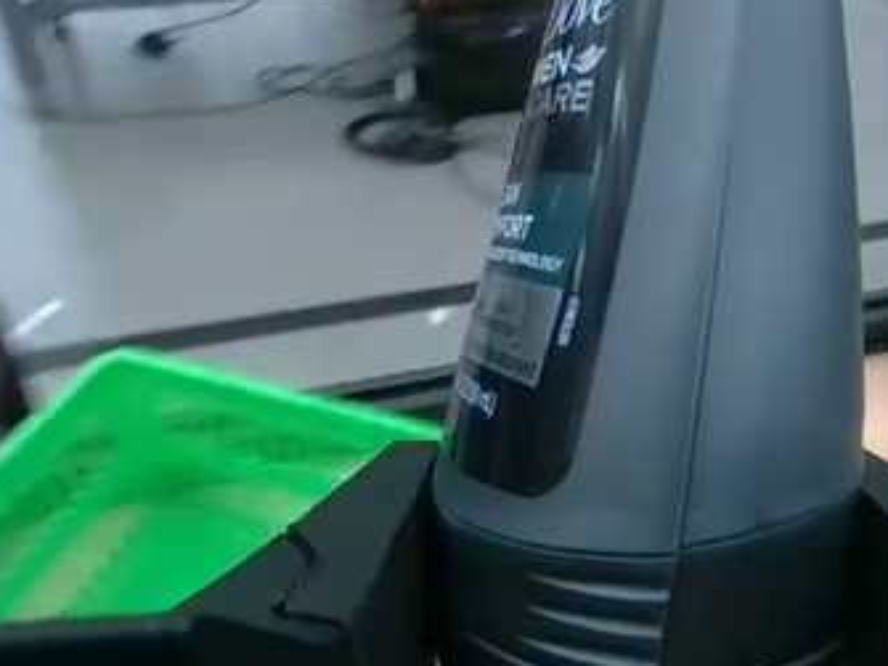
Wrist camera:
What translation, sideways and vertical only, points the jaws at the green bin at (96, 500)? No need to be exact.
Left 6 in / down 3 in.

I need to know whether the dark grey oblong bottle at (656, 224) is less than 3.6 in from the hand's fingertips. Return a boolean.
True

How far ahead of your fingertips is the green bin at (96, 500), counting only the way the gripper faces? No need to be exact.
Approximately 5 in.

